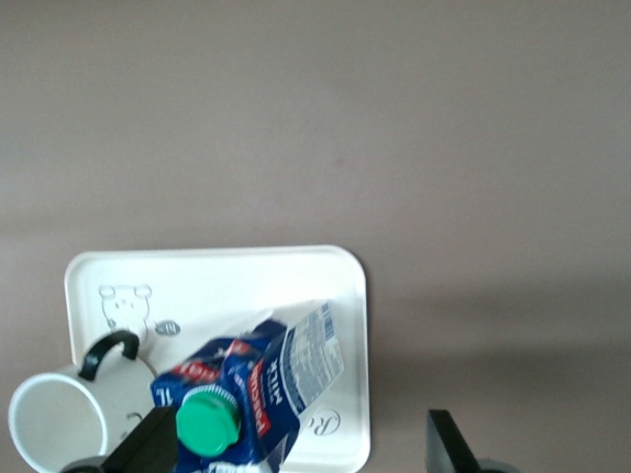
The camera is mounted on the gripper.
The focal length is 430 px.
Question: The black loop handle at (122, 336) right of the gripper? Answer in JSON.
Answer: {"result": false}

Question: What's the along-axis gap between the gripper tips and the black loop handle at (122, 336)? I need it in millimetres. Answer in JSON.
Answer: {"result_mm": 225}

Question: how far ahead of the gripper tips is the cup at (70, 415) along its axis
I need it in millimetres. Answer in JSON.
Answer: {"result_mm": 240}

